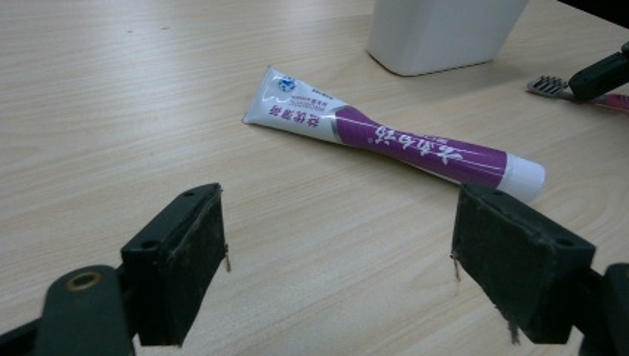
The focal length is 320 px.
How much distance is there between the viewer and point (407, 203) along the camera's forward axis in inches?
7.79

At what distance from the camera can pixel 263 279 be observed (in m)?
0.15

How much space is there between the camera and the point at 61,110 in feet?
0.75

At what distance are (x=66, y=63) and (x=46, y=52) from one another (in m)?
0.03

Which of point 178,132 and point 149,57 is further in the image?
point 149,57

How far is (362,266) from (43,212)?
169mm

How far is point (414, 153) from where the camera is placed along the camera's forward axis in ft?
0.66

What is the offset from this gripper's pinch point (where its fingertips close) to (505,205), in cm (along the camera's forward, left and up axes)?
(-3.0, -4.0, 0.0)

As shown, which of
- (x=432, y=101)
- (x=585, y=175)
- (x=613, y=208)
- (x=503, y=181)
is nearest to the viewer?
(x=503, y=181)

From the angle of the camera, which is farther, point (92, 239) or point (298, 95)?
point (298, 95)

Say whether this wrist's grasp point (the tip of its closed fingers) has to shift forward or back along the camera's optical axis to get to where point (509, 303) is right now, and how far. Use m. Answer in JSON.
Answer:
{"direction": "back", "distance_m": 0.037}

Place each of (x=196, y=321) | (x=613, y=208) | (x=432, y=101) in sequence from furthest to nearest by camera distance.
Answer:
1. (x=432, y=101)
2. (x=613, y=208)
3. (x=196, y=321)

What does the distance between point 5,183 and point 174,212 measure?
17.1 centimetres

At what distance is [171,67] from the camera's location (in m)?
0.28

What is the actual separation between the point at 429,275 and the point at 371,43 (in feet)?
0.74

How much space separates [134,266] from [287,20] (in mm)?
387

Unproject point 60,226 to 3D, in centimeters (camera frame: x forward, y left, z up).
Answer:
(16.3, 13.0, -2.5)

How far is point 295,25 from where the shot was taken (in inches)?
14.87

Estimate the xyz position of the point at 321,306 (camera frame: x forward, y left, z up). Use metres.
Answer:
(0.148, -0.003, -0.059)

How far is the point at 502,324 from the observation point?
0.15 m

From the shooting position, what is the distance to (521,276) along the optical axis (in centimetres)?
7.3

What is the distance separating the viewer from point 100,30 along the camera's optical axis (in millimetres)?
327

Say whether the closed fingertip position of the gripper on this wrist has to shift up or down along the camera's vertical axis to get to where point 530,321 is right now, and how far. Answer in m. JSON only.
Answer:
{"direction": "down", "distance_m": 0.024}

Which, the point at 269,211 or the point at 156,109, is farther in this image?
the point at 156,109

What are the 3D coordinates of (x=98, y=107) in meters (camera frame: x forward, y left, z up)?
(0.234, 0.159, 0.052)

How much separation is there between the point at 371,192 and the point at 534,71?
0.954ft

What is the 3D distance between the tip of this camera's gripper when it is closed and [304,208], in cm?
7.6
